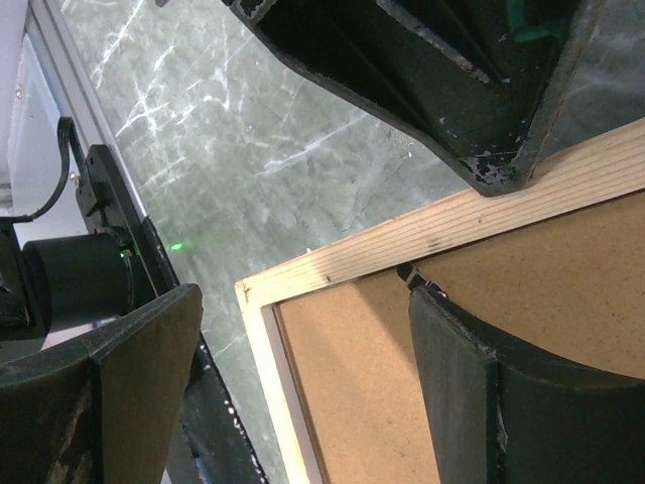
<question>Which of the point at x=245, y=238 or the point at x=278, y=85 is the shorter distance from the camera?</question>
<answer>The point at x=278, y=85</answer>
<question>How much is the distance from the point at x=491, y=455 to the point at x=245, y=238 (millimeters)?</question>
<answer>About 178 millimetres</answer>
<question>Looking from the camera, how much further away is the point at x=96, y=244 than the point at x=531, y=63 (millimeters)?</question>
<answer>About 214 millimetres</answer>
